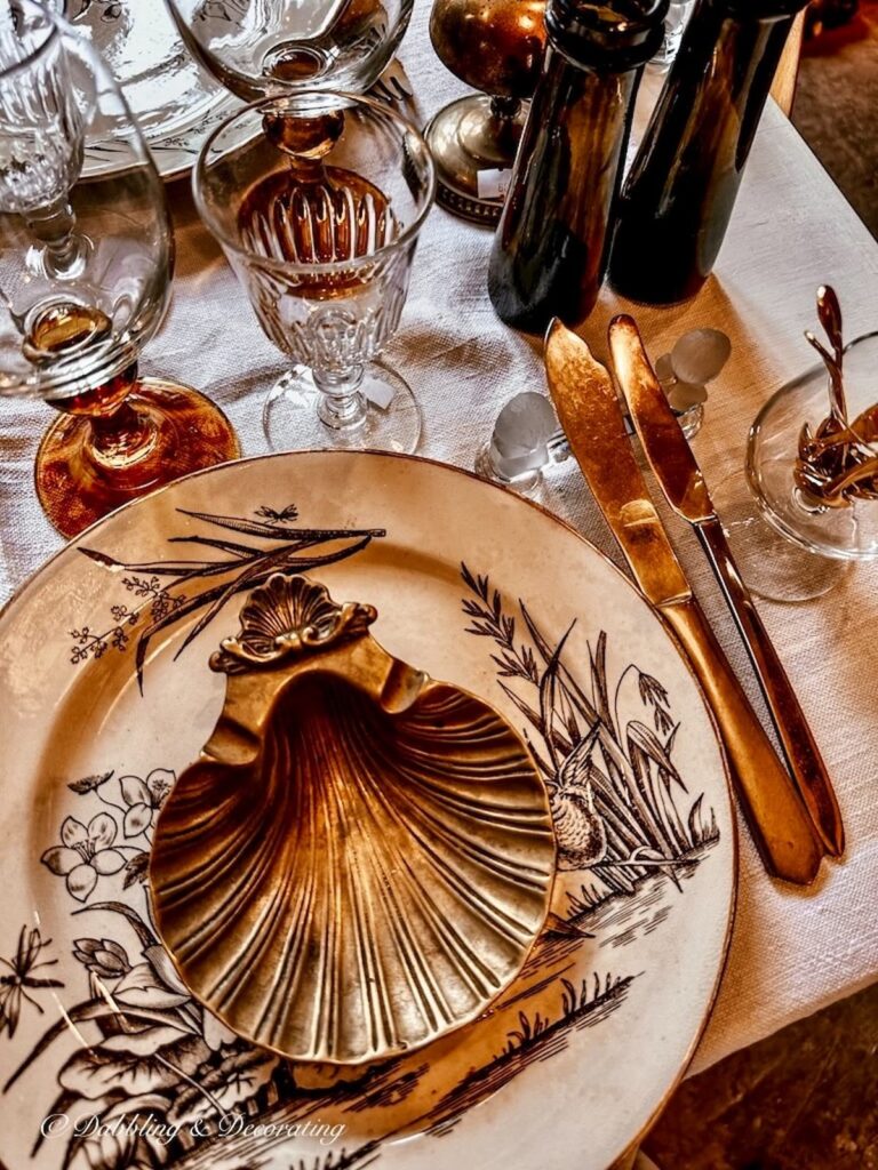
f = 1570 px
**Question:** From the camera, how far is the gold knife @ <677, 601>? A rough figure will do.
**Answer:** 21 in

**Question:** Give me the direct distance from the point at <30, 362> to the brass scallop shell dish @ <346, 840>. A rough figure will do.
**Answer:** 8 in

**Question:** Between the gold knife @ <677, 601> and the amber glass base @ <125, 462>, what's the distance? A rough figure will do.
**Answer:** 8 in

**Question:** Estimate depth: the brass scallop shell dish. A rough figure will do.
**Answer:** 20 in

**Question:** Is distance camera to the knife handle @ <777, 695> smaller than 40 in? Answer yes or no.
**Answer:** yes

